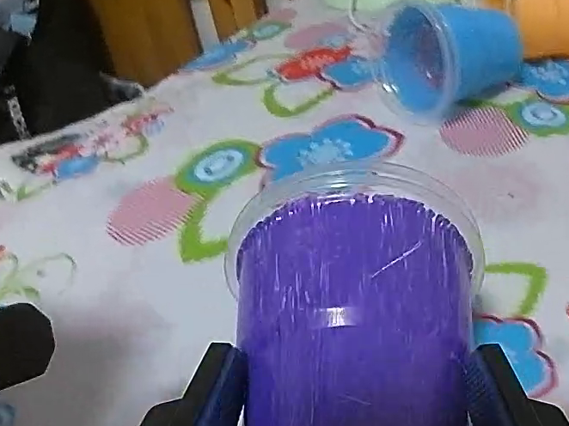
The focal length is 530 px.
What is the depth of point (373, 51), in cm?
42.6
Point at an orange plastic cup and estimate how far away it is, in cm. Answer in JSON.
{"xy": [552, 16], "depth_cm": 33.7}
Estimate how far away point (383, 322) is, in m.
0.108
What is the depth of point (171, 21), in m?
0.838
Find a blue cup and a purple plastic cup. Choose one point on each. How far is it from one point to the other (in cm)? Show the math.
Blue cup: pixel (446, 55), depth ≈ 27.8 cm
Purple plastic cup: pixel (356, 269), depth ≈ 11.4 cm
Difference across the image ≈ 11.4 cm
Depth difference = 27.8 − 11.4 = 16.4 cm
Straight-line distance = √(difference across the image² + depth difference²) = √(11.4² + 16.4²) = 20.0 cm
